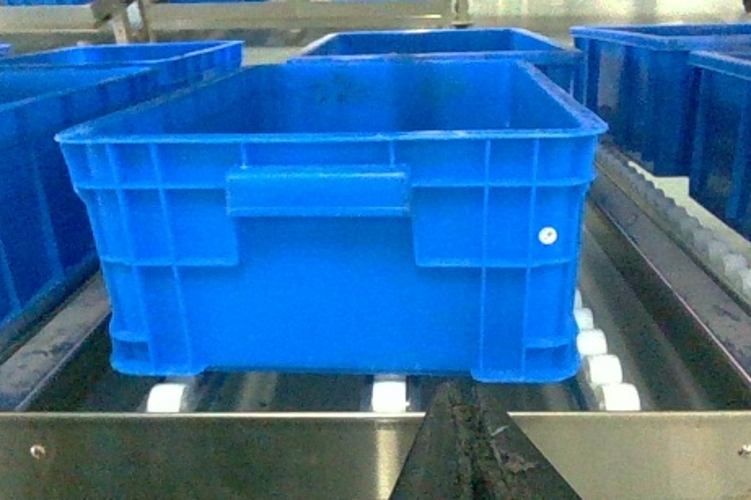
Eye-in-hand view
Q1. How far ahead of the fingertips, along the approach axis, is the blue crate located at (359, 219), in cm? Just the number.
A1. 26.1

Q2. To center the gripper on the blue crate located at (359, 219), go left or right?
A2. left

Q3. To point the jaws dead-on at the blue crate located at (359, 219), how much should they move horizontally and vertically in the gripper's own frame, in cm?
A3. left by 3.0, down by 9.5

